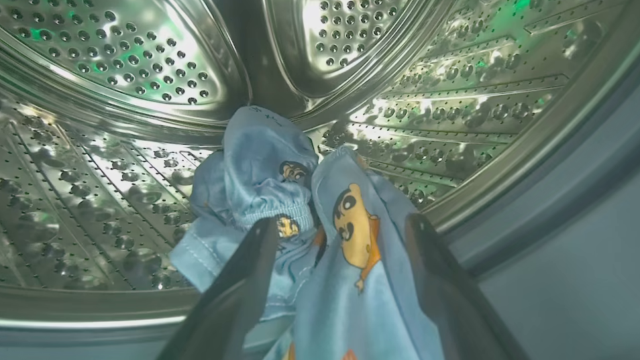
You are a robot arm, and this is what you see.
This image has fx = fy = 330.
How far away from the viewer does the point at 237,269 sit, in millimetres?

~86 mm.

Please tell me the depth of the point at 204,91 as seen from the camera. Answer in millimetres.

~399 mm.

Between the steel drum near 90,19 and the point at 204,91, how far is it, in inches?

~5 in.

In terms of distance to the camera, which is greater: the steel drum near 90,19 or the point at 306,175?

The steel drum near 90,19.

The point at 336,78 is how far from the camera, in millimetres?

~402 mm.

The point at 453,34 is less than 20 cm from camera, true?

No.

